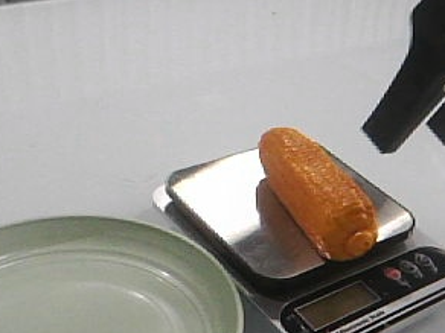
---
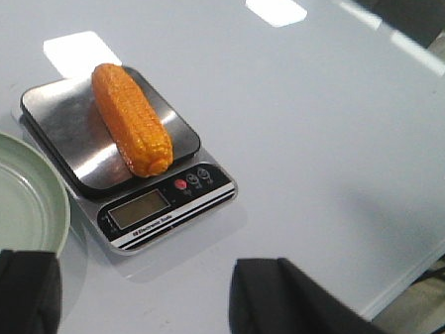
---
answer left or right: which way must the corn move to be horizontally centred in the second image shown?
Right.
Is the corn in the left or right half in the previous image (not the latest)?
Right.
